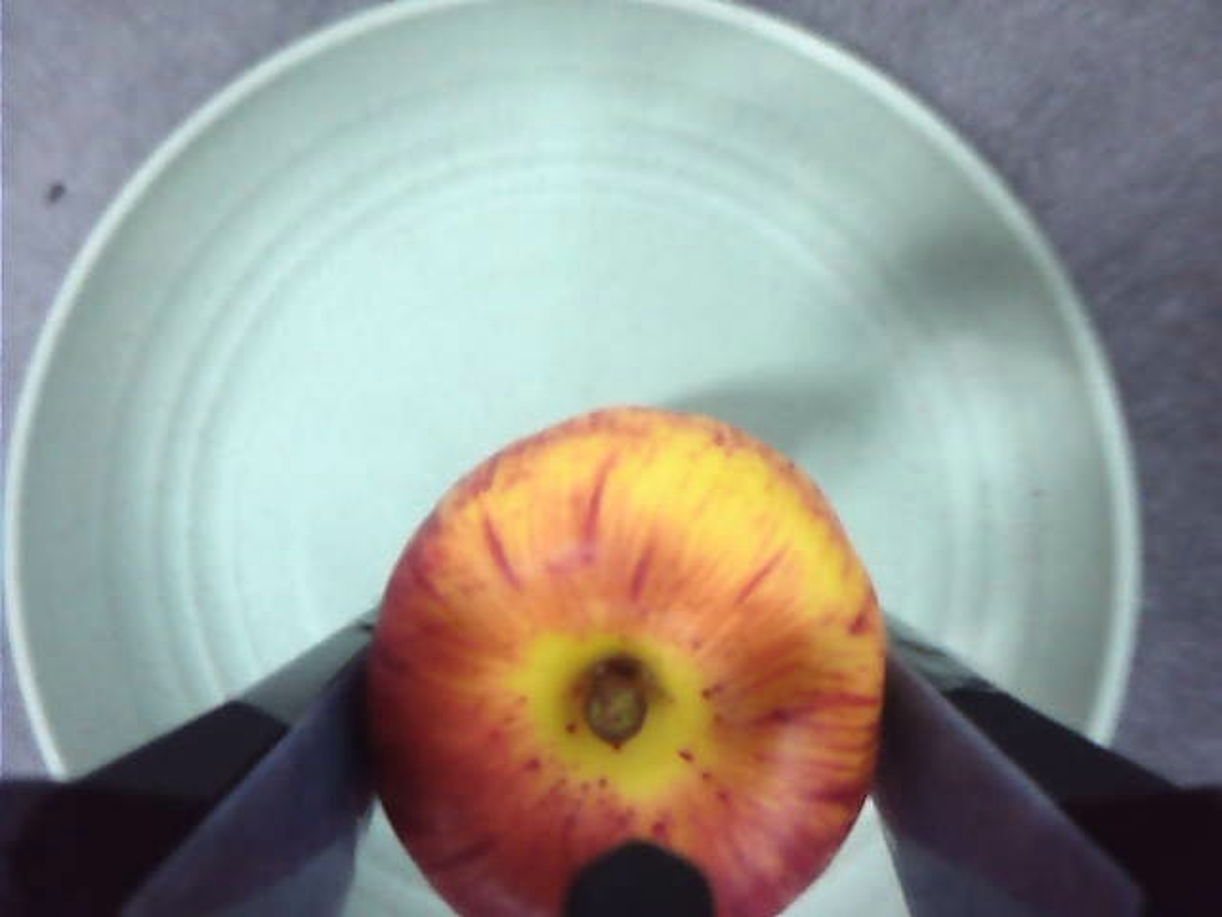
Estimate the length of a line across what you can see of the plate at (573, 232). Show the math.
Real size ≈ 18.9 cm
Opposite edges: (23, 395), (1101, 359)
Apparent size = √((1101 - 23)² + (395 - 359)²) = 1079 px
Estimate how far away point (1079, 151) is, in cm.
16.5
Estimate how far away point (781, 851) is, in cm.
9.5
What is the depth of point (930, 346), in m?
0.166
